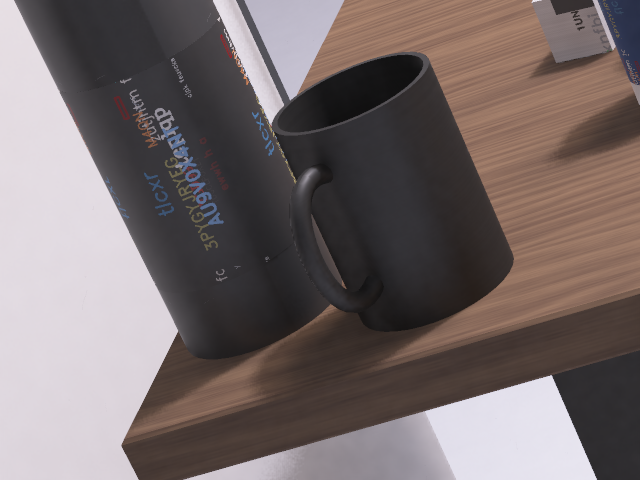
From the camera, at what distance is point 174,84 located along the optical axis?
3.579 ft

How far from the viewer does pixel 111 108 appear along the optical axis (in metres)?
1.095

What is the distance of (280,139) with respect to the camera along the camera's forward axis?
42.17 inches

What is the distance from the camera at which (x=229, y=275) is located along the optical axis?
112.5 centimetres

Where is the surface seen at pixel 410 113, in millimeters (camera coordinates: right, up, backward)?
(42, 58, -1050)

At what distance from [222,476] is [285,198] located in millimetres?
453

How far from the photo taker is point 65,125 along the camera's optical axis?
147.9 centimetres

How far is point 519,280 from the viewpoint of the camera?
1083 millimetres

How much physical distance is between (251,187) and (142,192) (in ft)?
0.175

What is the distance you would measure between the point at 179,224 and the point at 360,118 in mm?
124

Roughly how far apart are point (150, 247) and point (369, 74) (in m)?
0.139

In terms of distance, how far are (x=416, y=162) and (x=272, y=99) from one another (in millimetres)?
812

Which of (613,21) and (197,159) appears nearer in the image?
(197,159)

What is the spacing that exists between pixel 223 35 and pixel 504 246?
17.2 centimetres

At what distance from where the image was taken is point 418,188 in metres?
1.058

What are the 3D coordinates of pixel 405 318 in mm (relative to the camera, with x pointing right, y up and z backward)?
(41, -37, -1083)

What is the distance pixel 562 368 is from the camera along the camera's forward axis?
104.5 centimetres

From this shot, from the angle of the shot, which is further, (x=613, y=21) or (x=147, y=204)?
(x=613, y=21)

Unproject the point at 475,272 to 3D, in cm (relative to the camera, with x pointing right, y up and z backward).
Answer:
(7.4, -1.5, -107.9)

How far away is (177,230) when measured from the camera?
44.00 inches
